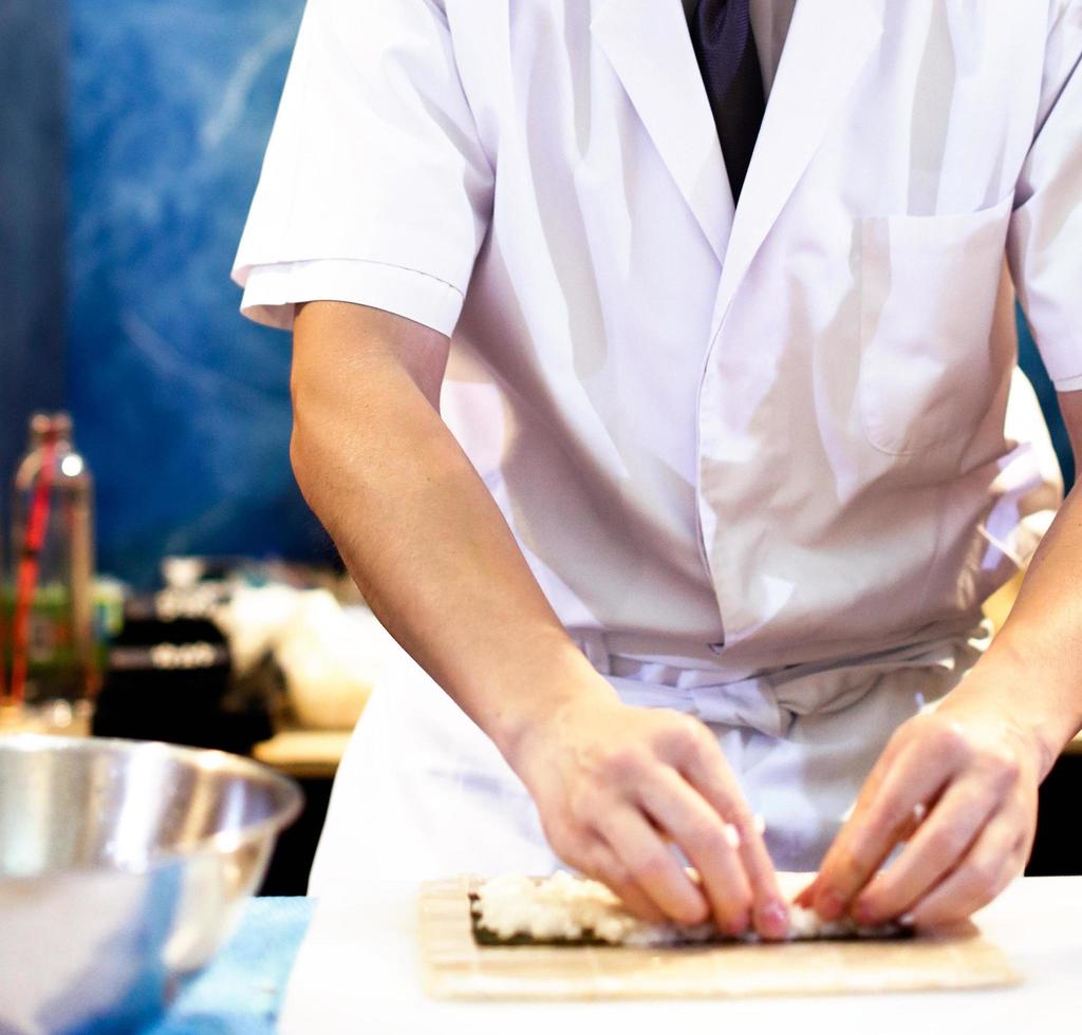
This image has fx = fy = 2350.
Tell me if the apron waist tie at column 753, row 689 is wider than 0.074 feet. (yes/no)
Yes
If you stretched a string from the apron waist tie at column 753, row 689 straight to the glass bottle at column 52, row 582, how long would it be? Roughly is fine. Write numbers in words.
Three feet
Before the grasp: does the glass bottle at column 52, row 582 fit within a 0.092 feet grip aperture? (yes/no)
No
